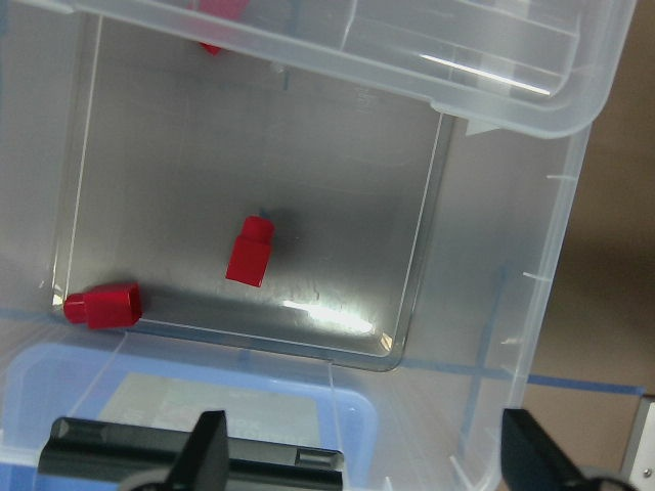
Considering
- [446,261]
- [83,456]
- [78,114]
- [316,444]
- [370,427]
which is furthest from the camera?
[446,261]

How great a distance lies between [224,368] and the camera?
0.39m

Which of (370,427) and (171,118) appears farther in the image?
(171,118)

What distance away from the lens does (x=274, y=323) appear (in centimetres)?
45.1

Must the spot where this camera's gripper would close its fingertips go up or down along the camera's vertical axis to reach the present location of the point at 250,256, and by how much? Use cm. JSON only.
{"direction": "up", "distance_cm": 4.9}

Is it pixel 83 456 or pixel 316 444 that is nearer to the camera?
pixel 83 456

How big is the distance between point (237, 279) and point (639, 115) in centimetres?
41.5

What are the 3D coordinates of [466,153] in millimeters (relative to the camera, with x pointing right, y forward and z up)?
(124, 436, 84)

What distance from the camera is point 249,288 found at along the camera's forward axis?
44.3 centimetres

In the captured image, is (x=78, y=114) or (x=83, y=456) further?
(x=78, y=114)

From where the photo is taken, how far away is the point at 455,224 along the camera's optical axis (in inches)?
17.86

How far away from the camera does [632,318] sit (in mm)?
492

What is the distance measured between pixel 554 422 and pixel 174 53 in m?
0.52

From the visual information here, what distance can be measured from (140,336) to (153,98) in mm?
208

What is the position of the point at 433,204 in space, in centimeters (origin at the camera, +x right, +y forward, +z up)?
(9.6, 44.8, 3.9)

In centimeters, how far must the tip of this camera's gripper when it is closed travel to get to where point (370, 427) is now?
22.3

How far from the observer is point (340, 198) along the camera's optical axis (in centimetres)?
43.8

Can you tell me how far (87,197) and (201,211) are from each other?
3.85 inches

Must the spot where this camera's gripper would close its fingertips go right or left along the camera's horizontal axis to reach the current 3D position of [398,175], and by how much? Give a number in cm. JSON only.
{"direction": "right", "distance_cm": 5.0}

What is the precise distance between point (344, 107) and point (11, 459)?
350 millimetres

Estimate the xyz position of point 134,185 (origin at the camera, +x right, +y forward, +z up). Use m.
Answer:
(-0.174, 0.418, 0.052)

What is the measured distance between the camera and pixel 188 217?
427 millimetres

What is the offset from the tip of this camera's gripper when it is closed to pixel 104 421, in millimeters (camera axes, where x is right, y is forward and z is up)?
(-151, 130, -50)

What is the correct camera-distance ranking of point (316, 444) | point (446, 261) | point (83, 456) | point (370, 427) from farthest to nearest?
point (446, 261) > point (370, 427) > point (316, 444) > point (83, 456)

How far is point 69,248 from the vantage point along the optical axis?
1.378ft

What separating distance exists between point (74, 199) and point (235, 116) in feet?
0.52

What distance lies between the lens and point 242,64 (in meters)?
0.41
